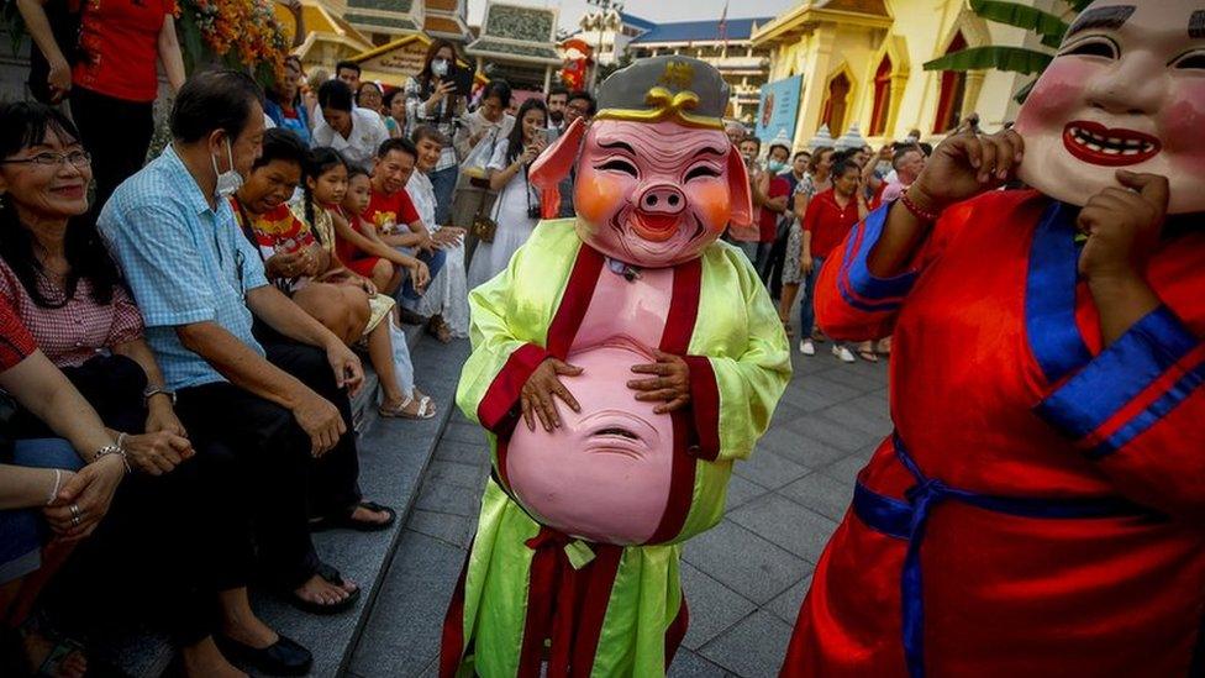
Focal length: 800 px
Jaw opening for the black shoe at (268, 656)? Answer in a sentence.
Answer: The black shoe at (268, 656) is approximately 0.09 meters in width.
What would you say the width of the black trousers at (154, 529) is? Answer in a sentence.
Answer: In reality, the black trousers at (154, 529) is 0.36 meters wide.
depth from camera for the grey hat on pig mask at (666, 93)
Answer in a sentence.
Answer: The range from the camera to the grey hat on pig mask at (666, 93) is 1.47 meters.
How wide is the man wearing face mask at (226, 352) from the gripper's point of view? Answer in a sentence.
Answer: The estimated width of the man wearing face mask at (226, 352) is 0.40 meters.
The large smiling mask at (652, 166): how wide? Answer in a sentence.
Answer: The physical width of the large smiling mask at (652, 166) comes out to 0.38 meters.
